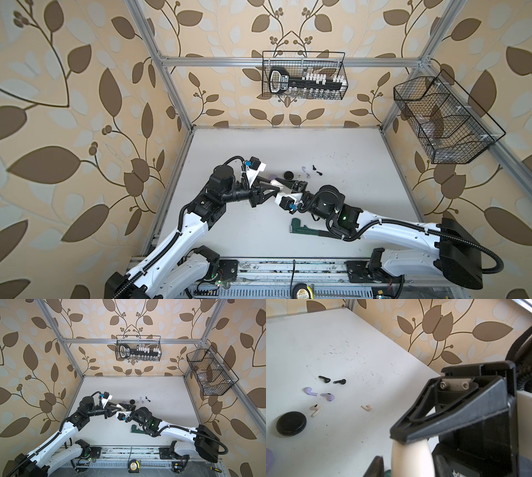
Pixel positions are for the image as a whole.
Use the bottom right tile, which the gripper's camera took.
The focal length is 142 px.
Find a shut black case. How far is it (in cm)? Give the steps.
Pixel: (291, 423)
Opposite edges: (291, 411), (291, 436)
Apparent size = 436 − 411 = 25 px
True size ≈ 4.8 cm
Depth = focal length × true size ÷ apparent size = 142 × 4.8 ÷ 25 = 27.3 cm
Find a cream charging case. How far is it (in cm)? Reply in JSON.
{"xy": [411, 472], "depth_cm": 6.6}
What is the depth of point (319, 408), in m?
0.349
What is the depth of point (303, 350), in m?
0.447
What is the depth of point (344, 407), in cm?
38.4
